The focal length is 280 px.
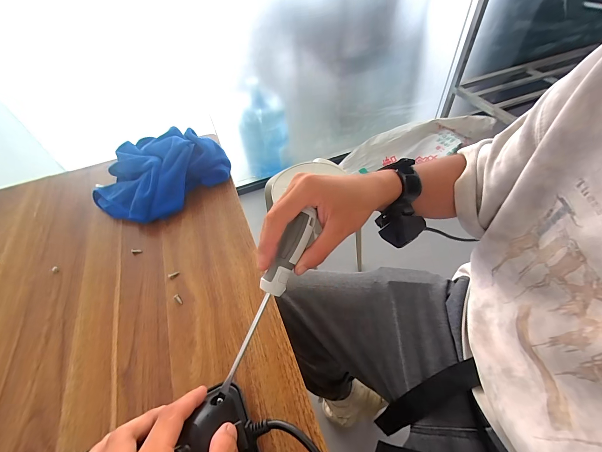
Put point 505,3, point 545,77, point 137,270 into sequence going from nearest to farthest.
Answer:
point 137,270
point 505,3
point 545,77

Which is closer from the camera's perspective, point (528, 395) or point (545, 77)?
point (528, 395)

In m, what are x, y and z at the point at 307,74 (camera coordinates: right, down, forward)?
(0.030, -0.713, 1.306)

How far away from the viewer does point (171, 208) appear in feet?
1.360

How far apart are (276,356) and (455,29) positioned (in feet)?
5.312

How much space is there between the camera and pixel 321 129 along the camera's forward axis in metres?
1.482

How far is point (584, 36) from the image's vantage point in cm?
167.3

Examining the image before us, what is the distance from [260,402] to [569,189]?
13.06 inches

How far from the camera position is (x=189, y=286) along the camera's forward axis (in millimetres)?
342

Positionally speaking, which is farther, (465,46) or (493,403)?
(465,46)

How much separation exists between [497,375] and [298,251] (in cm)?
26.6

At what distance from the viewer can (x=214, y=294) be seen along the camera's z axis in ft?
1.091

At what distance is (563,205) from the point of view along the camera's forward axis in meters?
0.246

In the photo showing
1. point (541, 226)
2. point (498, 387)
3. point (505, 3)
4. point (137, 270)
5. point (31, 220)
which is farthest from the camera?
point (505, 3)

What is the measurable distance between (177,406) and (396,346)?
334mm

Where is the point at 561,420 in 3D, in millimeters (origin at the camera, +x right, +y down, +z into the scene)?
(231, 172, 245)

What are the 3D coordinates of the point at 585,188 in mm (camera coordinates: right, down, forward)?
(231, -30, 225)

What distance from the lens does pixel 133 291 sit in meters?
0.344

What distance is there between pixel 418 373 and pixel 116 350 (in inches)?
14.97

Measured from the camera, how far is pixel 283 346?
11.30 inches

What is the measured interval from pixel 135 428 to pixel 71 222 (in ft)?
1.209

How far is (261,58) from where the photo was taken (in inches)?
46.88

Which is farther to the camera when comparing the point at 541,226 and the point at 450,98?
the point at 450,98
